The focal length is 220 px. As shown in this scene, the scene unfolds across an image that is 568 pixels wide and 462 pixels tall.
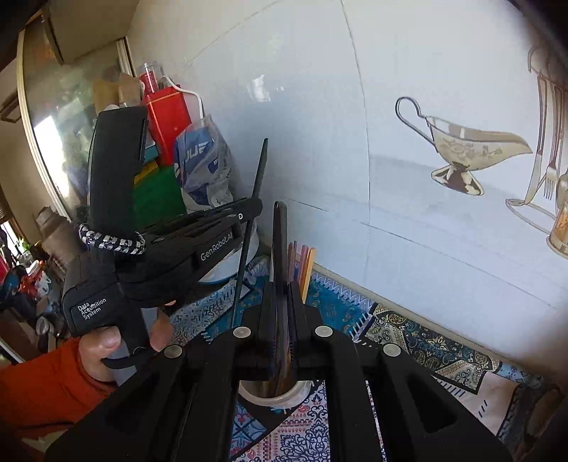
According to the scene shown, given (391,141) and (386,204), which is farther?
(386,204)

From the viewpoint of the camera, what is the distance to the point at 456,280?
0.194 meters

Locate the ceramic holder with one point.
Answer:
(301,389)

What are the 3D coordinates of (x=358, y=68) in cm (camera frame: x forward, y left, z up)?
(15.4, -7.7, 15.8)

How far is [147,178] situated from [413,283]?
0.571 m

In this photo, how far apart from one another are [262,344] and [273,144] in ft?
0.973

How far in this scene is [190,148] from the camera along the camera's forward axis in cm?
30.0

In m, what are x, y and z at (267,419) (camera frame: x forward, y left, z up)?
(0.238, 0.015, -0.273)

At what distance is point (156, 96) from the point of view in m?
0.371

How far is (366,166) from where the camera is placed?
0.724ft

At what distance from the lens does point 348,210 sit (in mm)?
280

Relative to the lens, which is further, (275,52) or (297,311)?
(275,52)

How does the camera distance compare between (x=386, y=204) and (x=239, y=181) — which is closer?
(x=386, y=204)

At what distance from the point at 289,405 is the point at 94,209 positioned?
12.46 inches

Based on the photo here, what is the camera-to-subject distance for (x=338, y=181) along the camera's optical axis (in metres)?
0.265

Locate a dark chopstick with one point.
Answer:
[279, 235]

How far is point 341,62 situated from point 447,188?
0.523 ft

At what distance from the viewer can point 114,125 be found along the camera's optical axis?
0.069 metres

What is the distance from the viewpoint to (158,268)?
0.089 metres
